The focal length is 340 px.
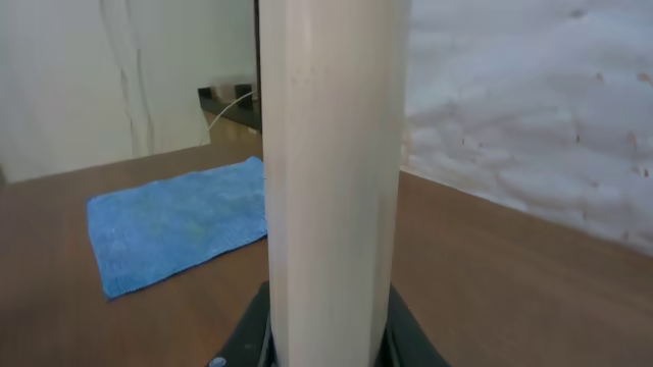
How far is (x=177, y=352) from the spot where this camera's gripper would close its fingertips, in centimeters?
23.5

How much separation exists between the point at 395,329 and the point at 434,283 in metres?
0.286

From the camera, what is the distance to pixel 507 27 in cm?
43.3

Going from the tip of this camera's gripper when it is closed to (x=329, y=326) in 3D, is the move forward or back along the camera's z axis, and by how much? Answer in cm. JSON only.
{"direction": "back", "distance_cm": 3.1}

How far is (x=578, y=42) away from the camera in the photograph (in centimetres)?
37.8

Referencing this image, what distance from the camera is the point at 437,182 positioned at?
1.868 ft

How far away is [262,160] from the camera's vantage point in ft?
2.334

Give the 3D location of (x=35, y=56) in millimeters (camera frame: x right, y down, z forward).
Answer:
(-1072, -478, 1231)

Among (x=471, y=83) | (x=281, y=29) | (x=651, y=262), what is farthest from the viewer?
(x=471, y=83)

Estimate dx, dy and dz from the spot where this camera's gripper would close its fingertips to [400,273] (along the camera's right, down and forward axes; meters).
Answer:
(0.080, 0.063, 0.253)

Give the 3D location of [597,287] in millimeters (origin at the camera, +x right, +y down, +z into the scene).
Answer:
(264, 99, 320)

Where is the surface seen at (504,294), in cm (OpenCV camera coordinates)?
(17.3, 10.4, 31.8)

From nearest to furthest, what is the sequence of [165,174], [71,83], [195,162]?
[165,174] → [195,162] → [71,83]

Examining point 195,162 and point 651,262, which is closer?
point 651,262

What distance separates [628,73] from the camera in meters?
0.350

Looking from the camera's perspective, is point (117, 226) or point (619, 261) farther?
point (117, 226)

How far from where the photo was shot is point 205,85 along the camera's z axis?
1689 mm

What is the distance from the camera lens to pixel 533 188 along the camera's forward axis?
450 millimetres

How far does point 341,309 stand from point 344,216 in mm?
20

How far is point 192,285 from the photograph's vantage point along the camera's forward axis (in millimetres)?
347

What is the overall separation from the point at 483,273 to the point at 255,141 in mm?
650

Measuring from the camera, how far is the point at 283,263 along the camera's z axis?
0.070 meters

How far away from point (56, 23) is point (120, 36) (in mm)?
210

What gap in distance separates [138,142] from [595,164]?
5.497ft

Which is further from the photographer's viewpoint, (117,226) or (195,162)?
(195,162)

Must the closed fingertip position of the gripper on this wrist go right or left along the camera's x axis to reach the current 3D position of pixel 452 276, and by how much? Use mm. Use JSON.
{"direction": "right", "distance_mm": 132}

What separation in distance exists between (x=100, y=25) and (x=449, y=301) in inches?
64.05
